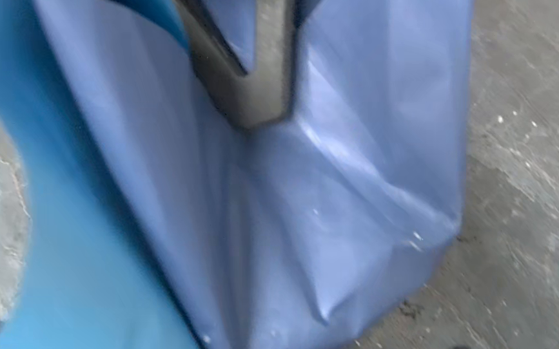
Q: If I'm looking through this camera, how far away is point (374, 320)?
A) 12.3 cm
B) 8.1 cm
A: A) 12.3 cm
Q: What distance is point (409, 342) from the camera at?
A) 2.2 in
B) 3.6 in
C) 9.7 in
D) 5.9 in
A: C) 9.7 in
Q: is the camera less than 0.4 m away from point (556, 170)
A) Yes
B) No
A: A) Yes
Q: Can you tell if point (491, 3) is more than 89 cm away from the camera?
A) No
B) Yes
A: A) No
